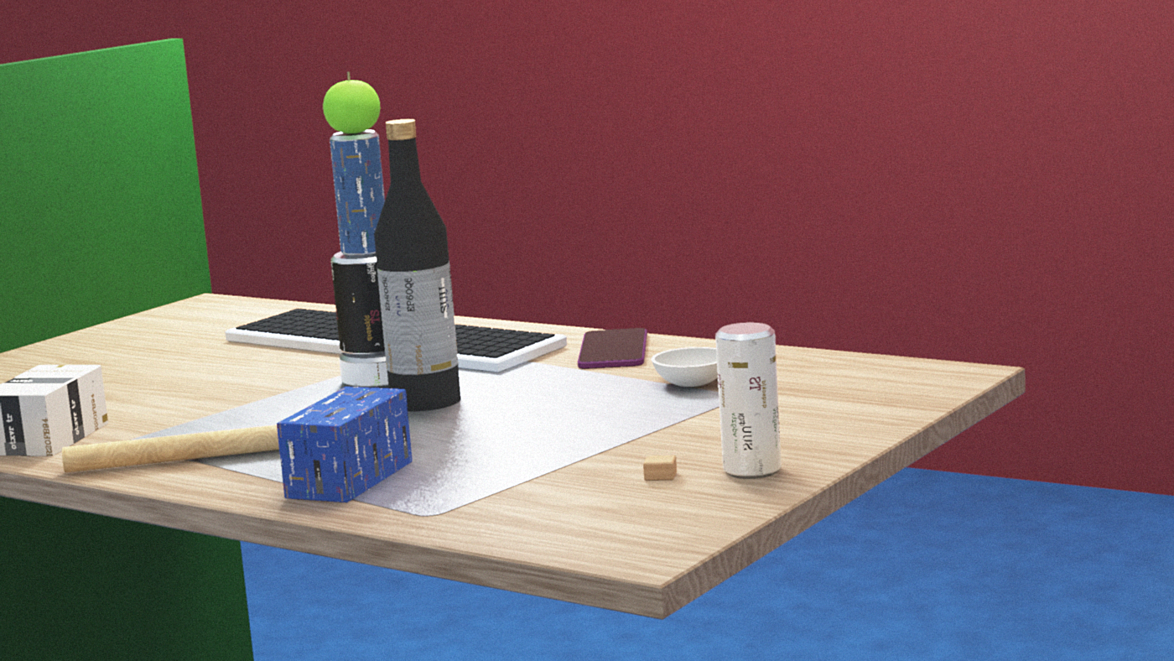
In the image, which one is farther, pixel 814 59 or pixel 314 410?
pixel 814 59

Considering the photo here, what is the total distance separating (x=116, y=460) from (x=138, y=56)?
87.2cm

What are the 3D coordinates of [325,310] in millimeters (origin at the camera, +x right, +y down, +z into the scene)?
(-344, -26, 2637)

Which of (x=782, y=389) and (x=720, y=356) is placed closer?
(x=720, y=356)

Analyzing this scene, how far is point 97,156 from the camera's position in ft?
8.623

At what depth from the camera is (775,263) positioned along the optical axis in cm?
444.5

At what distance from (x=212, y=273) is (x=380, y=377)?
10.671 feet

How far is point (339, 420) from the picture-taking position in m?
1.815

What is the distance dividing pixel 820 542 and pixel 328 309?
1603mm

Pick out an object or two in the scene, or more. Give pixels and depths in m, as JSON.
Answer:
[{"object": "box", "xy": [50, 409], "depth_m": 2.035}, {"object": "block", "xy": [660, 467], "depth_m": 1.815}]

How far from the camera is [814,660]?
338.4 cm

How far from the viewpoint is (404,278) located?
6.806 ft

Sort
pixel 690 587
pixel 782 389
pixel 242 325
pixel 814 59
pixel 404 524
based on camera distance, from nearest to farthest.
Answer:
pixel 690 587
pixel 404 524
pixel 782 389
pixel 242 325
pixel 814 59

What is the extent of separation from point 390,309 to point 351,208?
0.150 m

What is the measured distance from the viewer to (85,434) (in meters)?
2.101

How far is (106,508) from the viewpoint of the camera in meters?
1.921

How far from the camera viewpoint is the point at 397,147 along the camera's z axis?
81.38 inches

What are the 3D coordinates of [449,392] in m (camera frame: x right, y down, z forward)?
(-0.146, 0.065, 2.115)
